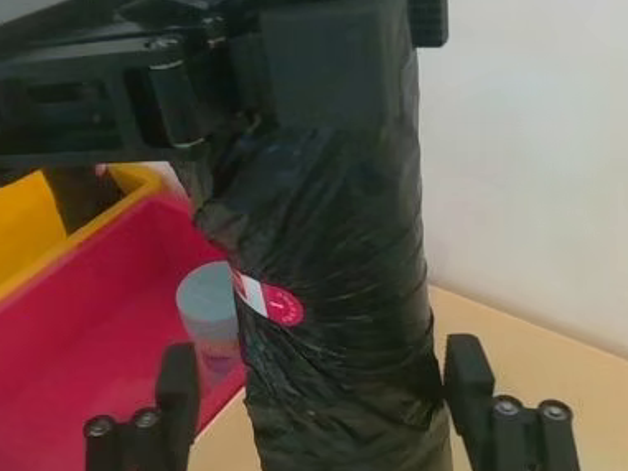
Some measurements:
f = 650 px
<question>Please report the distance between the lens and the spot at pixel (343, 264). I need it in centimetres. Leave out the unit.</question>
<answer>12.2</answer>
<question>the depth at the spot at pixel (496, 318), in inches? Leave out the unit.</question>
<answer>14.2</answer>
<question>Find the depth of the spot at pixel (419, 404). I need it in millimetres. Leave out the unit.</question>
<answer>162</answer>
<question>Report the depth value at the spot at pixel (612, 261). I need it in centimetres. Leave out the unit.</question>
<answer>31.9</answer>
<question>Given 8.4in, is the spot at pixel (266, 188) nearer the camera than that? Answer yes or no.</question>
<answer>yes</answer>
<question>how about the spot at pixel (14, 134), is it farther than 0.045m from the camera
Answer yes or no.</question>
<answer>yes</answer>
